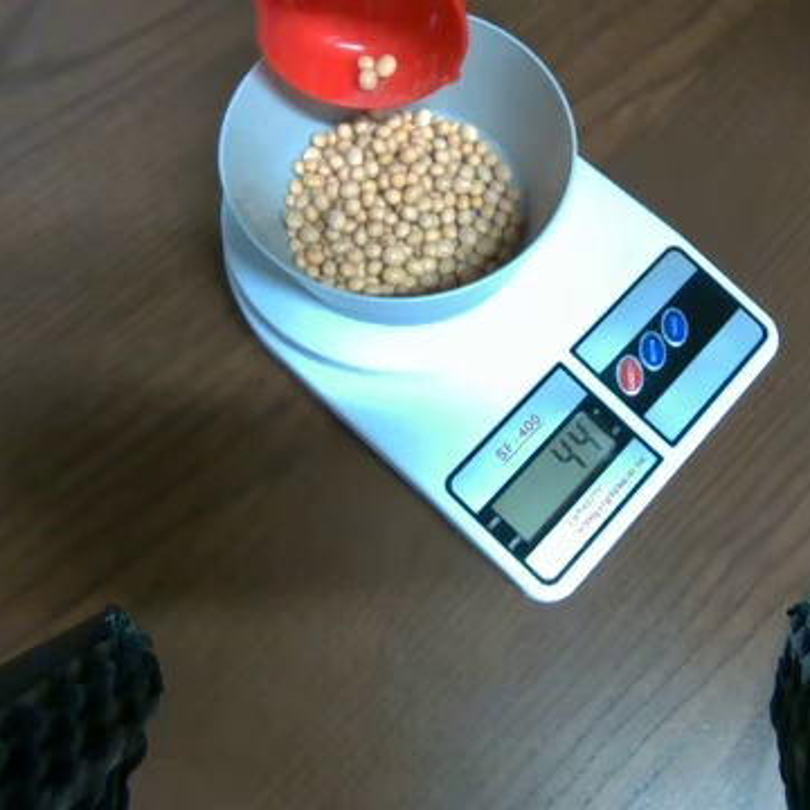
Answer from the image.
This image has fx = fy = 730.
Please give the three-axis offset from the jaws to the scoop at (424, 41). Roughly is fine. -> To get to the scoop at (424, 41): 1 inch left, 3 inches up and 8 inches forward.
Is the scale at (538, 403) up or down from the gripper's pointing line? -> In gripper coordinates, pointing straight at the scale at (538, 403) requires the gripper to move down.
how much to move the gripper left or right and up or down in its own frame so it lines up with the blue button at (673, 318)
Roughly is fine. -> The sideways and vertical offset from the gripper's axis to the blue button at (673, 318) is 3 inches right and 1 inch down.
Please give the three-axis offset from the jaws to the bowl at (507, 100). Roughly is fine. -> To get to the bowl at (507, 100): 1 inch right, 2 inches up and 9 inches forward.
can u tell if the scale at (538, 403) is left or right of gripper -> Confirmed: right.
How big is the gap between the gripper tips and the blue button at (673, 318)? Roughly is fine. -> 9 inches in a straight line.
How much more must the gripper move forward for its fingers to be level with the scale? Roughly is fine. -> 7 inches forward.
